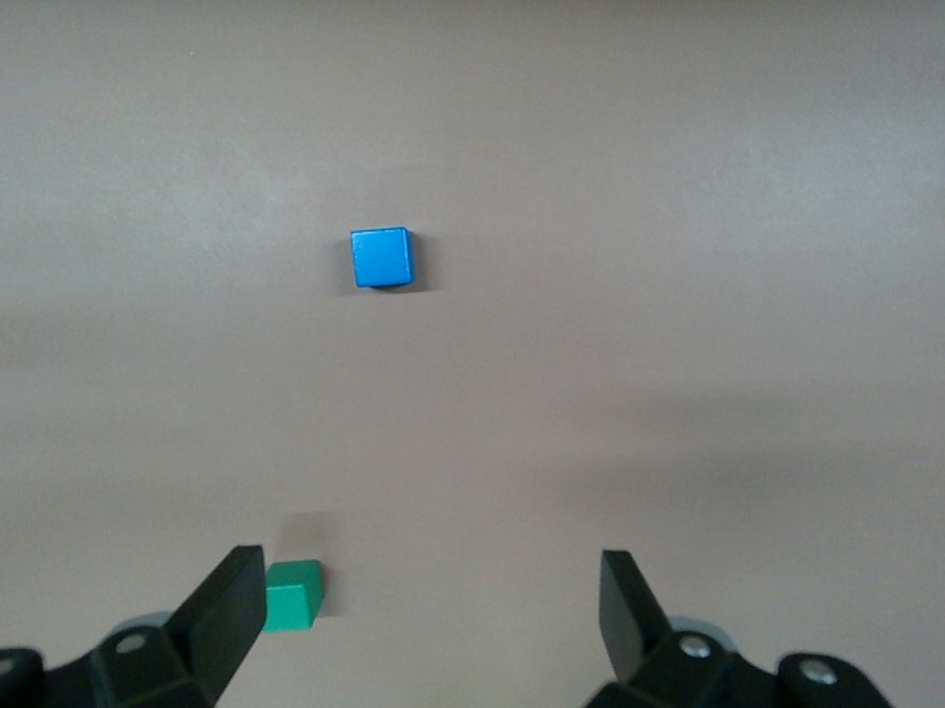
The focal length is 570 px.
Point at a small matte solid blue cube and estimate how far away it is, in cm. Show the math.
Location: (381, 251)
Endpoints: (353, 260), (413, 255)
Apparent size = sqrt((413 - 353)^2 + (260 - 255)^2) = 60 px
Physical size ≈ 5.4 cm
Depth = focal length * physical size / apparent size = 570 * 5.4 / 60 = 51.3 cm
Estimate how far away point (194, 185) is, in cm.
54.5
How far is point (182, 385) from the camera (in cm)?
57.3
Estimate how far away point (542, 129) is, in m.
0.541
